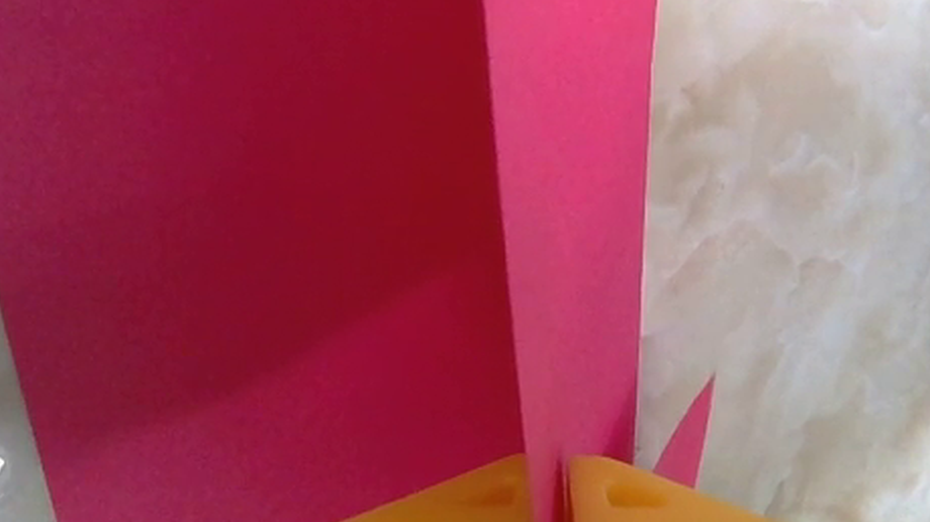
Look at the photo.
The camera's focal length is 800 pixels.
> the paper at pixel (x=227, y=114) less than 4 centimetres from the end effector fingertips
Nope
